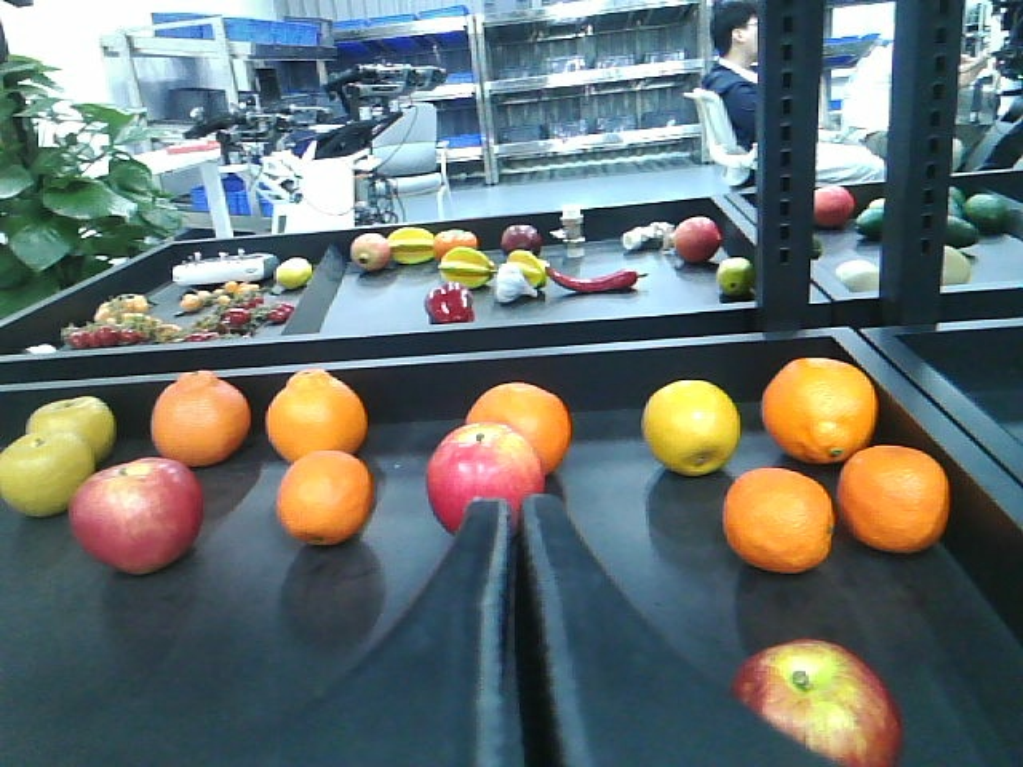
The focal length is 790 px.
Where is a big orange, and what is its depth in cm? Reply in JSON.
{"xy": [521, 421], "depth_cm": 68.9}
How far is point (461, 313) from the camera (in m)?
1.11
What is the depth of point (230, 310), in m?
1.28
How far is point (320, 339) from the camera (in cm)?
97.3
